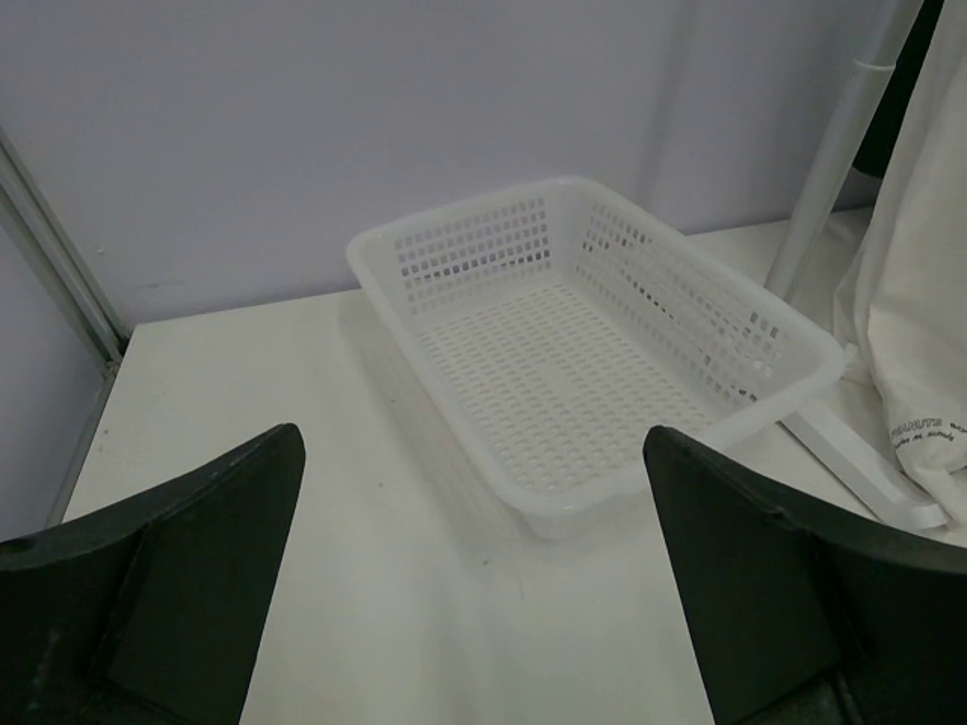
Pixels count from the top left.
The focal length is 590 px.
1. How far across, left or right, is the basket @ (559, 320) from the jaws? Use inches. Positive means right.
2.9
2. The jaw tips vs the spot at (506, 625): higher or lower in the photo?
higher
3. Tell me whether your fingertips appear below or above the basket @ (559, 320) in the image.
below
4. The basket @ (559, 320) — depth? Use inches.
23.1
